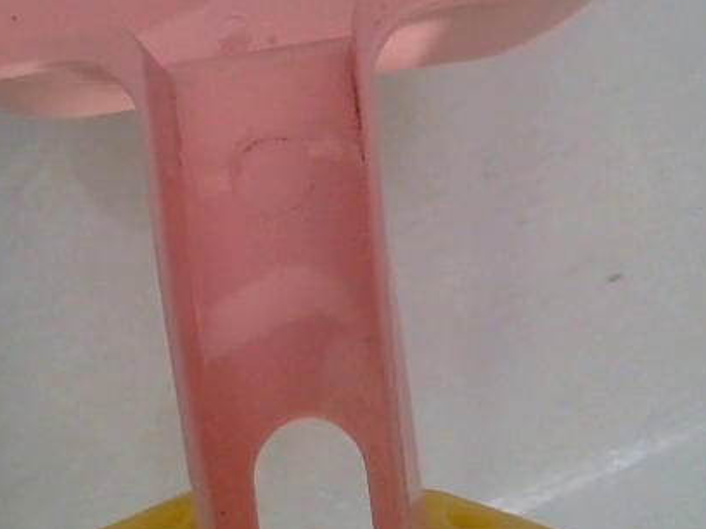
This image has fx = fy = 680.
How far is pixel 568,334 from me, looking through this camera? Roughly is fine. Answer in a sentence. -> That's 182 mm.
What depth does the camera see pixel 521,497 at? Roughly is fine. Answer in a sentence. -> Its depth is about 178 mm.
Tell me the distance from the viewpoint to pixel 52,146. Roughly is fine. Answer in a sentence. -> It's 166 mm away.
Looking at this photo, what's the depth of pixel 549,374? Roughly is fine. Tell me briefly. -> 180 mm or so.
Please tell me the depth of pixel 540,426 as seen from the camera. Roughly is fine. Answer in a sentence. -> I'd say 180 mm.
